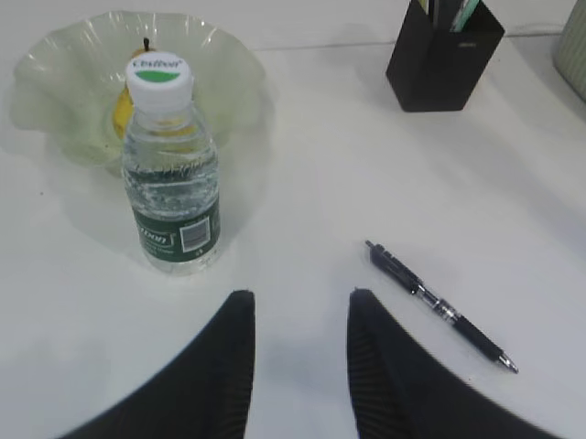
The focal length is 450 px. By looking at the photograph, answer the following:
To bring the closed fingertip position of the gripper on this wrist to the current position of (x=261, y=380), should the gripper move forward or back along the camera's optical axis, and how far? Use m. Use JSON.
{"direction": "forward", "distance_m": 0.190}

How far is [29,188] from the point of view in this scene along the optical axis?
0.385 metres

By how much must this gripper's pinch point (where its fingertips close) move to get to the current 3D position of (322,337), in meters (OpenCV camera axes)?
(0.019, 0.067, 0.214)

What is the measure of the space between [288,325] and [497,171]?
276mm

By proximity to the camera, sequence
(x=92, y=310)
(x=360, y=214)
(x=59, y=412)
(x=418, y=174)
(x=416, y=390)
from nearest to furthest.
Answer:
(x=416, y=390)
(x=59, y=412)
(x=92, y=310)
(x=360, y=214)
(x=418, y=174)

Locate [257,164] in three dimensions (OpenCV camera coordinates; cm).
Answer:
(-3.5, -3.9, 43.3)

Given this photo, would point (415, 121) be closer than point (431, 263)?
No

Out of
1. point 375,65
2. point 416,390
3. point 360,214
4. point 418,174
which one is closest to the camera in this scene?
point 416,390

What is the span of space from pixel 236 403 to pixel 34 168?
38.1 centimetres

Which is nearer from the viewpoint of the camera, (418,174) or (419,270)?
(419,270)

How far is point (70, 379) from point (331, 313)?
0.185m

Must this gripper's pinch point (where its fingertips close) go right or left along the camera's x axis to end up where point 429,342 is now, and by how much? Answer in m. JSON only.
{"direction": "right", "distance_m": 0.100}

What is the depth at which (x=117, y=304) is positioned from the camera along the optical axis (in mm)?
332

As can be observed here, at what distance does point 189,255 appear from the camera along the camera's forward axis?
0.323m

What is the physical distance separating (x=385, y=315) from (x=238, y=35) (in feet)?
1.704

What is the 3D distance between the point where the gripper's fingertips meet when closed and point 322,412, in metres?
0.212

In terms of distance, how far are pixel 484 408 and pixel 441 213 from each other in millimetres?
369

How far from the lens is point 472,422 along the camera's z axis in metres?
0.064

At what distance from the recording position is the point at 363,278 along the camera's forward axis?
36.9cm

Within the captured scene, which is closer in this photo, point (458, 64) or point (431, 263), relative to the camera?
point (431, 263)

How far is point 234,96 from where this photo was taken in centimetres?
44.5

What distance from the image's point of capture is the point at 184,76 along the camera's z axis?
0.740 ft

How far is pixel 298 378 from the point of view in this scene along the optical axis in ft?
1.030

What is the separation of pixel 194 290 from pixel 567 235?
0.341 metres

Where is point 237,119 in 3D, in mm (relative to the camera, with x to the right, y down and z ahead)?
(-52, -79, 418)

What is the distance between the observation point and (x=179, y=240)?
30.3 cm

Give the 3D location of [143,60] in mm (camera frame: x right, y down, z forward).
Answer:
(-76, -72, 228)
